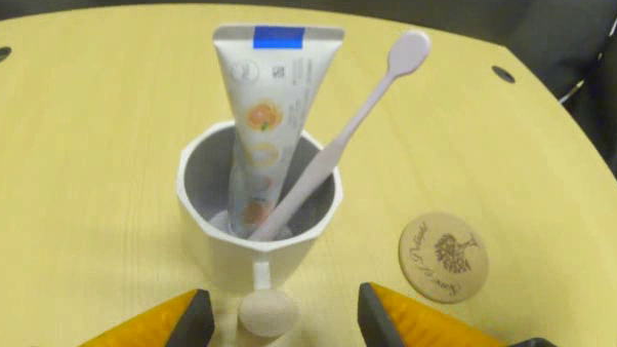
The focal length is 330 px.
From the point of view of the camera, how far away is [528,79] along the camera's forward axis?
2.029 ft

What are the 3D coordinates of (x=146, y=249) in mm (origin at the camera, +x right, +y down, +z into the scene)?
(-123, 69, 224)

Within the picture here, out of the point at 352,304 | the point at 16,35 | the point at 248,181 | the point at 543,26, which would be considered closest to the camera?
the point at 248,181

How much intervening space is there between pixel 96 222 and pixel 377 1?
0.606 m

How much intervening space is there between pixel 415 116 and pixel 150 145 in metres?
0.322

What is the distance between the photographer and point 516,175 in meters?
0.392

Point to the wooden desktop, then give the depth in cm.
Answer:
(39, 183), 22.4 cm

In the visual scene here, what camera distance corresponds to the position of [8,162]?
0.731 feet

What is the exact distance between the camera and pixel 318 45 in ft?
0.430

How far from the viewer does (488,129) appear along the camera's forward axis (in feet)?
1.436

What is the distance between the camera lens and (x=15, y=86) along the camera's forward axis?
28.1 cm

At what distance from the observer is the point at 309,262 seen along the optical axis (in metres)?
0.257

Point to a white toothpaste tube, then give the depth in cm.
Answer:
(262, 121), 14.7 cm

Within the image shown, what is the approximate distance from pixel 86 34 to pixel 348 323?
54.0 centimetres

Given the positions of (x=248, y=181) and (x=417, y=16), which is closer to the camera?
(x=248, y=181)

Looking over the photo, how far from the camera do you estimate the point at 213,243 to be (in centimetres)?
15.1

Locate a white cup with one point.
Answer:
(256, 246)

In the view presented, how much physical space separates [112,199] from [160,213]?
0.150ft

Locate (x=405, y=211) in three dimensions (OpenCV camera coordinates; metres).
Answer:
(0.096, 0.044, 0.312)

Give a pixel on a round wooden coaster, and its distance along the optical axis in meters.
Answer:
(443,257), 0.286 meters

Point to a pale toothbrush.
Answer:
(346, 131)

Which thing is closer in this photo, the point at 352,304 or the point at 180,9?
the point at 352,304
